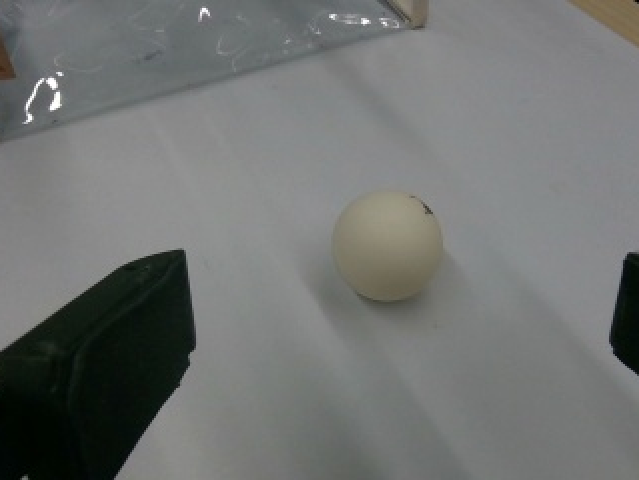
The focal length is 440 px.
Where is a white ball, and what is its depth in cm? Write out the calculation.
Position in the image: (388, 235)
Endpoints: (334, 246), (442, 246)
Apparent span = 442 - 334 = 108 px
Physical span ≈ 3.7 cm
Depth = focal length * physical span / apparent span = 440 * 3.7 / 108 = 15.1 cm
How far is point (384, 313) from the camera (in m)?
0.163
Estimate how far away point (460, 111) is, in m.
0.232
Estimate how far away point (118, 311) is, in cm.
6.5
